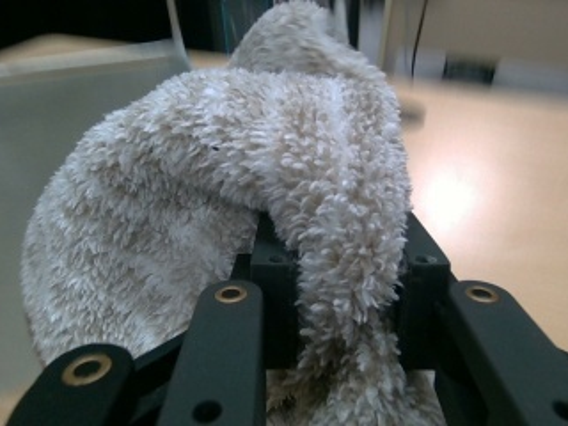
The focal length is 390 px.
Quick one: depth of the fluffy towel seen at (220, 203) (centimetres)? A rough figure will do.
9
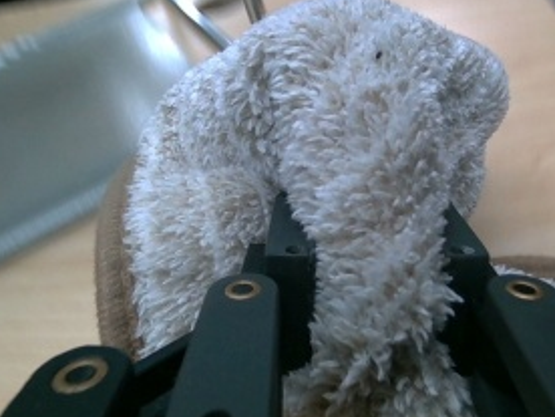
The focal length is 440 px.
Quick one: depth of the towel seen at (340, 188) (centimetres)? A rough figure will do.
8
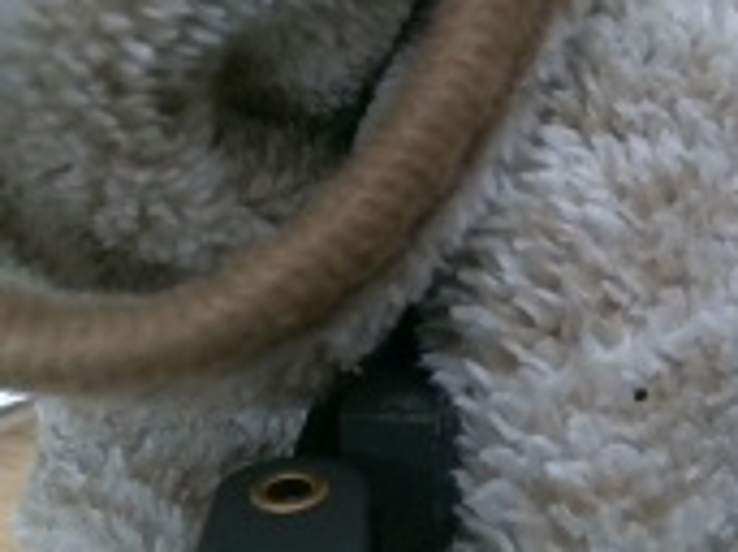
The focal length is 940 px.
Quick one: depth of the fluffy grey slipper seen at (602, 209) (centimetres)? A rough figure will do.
8
